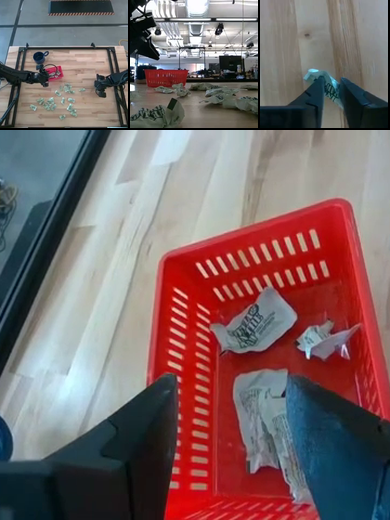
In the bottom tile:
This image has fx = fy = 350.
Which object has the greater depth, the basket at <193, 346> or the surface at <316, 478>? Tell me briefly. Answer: I think the basket at <193, 346>.
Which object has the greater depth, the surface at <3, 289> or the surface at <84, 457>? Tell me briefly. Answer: I think the surface at <3, 289>.
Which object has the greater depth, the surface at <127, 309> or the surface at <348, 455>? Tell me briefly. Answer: I think the surface at <127, 309>.
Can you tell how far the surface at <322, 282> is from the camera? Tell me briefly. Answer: I'd estimate 0.214 m.
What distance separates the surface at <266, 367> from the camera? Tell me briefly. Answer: The depth is 0.213 m.
